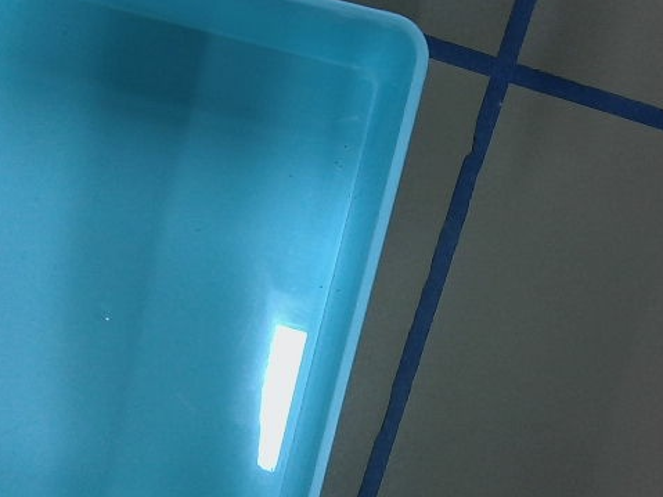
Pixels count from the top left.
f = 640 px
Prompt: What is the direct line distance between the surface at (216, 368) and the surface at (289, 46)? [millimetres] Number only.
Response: 171

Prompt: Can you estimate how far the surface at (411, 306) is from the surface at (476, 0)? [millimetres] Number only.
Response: 161

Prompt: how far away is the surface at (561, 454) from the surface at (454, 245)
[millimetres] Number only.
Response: 134

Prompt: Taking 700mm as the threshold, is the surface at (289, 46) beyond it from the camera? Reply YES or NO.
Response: NO

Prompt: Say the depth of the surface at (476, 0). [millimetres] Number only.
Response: 315

